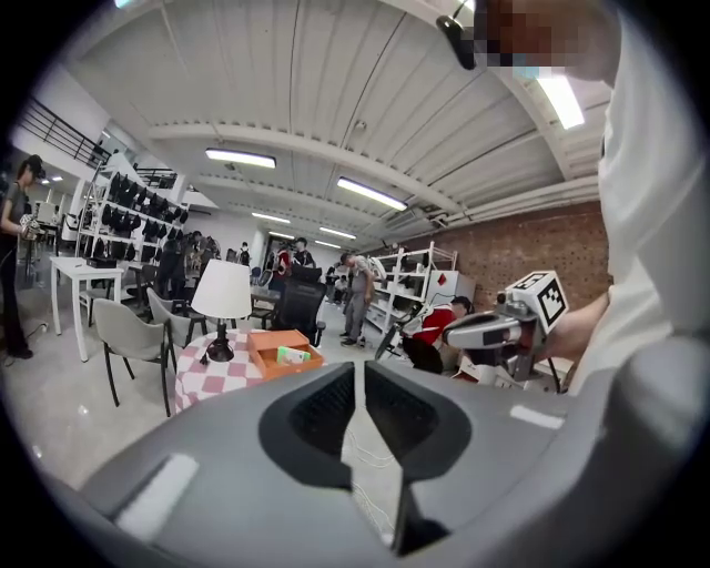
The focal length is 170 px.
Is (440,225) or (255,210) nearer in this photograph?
(440,225)

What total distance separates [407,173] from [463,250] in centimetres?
166.8

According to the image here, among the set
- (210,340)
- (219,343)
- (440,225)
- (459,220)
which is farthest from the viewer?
(440,225)

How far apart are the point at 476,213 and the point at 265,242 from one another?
228.82 inches

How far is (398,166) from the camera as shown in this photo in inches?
86.38

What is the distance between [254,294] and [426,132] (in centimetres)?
290.7

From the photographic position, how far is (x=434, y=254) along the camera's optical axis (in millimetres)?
2750

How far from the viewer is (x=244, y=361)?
0.543 m

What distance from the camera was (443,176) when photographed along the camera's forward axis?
6.965ft

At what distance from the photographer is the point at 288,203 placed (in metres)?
4.289

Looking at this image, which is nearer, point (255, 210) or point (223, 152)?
point (223, 152)

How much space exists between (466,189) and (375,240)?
3.474m

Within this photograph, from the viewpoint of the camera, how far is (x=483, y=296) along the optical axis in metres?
2.224

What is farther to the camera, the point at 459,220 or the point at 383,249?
the point at 383,249

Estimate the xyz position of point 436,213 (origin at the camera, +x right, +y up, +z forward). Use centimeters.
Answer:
(157.5, 133.8, 297.5)

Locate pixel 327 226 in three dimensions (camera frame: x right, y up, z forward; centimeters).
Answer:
(-92.1, 176.5, 520.8)

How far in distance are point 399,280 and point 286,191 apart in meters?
3.397

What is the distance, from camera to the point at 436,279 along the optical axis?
8.097ft

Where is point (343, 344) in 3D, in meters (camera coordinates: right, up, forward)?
(-0.220, -1.071, 2.725)

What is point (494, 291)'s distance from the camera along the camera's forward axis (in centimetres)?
206.7

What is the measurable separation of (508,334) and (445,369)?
107.23 inches

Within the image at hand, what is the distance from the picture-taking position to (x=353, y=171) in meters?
2.554

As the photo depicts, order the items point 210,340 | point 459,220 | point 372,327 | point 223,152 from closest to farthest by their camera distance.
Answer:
point 210,340
point 223,152
point 459,220
point 372,327
